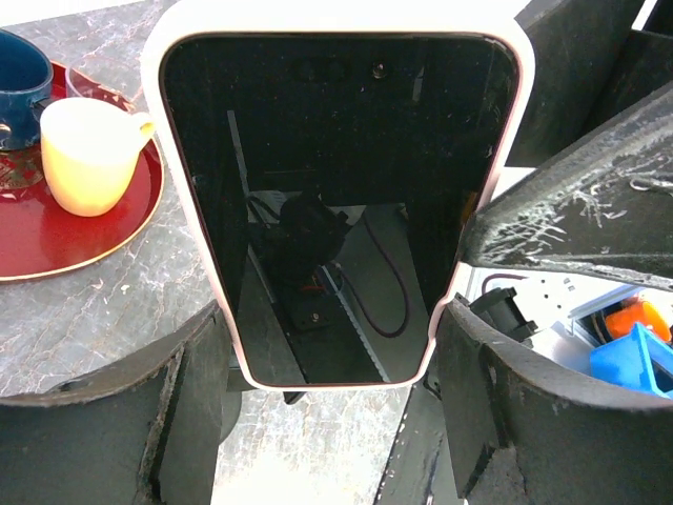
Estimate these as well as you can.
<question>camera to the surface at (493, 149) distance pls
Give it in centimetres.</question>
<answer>9.0 centimetres.</answer>
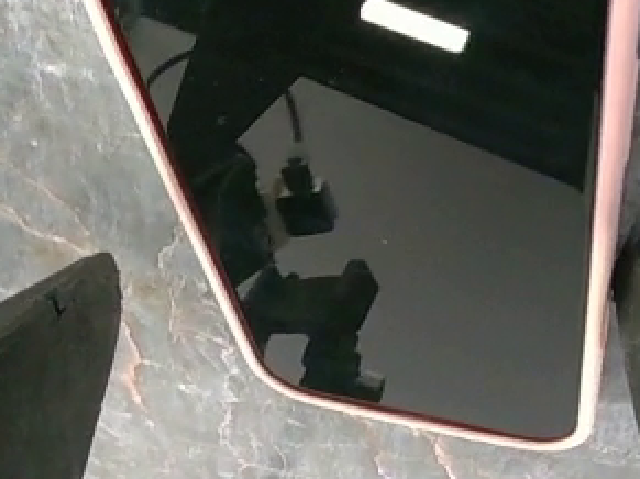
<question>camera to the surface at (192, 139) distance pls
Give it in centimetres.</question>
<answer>13.9 centimetres.</answer>
